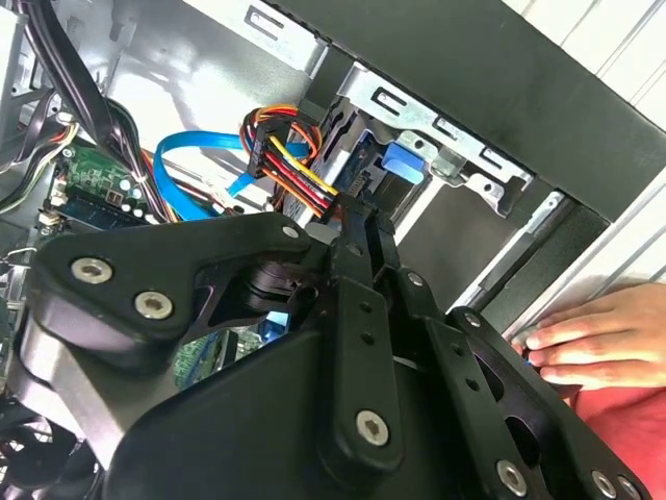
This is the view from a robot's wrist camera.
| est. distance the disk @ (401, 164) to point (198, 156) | 8 in. |
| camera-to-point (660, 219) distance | 15 in. |
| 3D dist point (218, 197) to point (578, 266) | 13 in. |
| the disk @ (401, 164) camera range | 6 in. |
